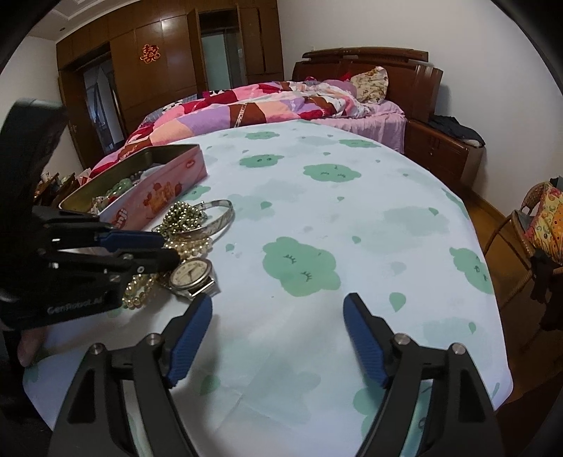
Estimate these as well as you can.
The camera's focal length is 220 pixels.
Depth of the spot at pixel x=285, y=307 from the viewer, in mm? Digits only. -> 127
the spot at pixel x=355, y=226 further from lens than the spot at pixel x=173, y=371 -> Yes
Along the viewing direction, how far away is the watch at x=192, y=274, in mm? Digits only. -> 141
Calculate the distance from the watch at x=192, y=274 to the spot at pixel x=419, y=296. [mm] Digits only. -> 154
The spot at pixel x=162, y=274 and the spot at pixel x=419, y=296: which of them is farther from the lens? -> spot at pixel x=162, y=274
